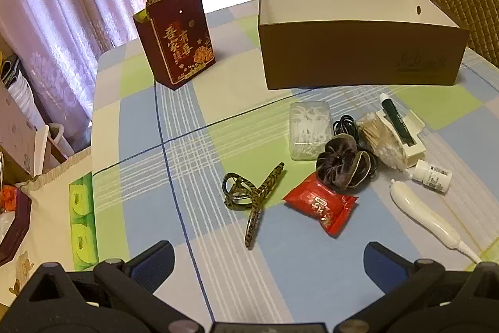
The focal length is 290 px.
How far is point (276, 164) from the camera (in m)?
0.369
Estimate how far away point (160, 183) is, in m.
0.371
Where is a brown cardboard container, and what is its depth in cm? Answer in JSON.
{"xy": [325, 31], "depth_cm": 37.1}
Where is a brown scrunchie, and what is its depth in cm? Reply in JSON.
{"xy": [342, 166], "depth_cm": 30.3}
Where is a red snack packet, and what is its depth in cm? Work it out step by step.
Pixel: (311, 198)
Edges: (300, 183), (347, 218)
Apparent size = sqrt((347 - 300)^2 + (218 - 183)^2) = 59 px
Actual size ≈ 6.3 cm
Depth = focal length * actual size / apparent size = 290 * 6.3 / 59 = 31.0 cm
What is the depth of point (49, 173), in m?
0.791
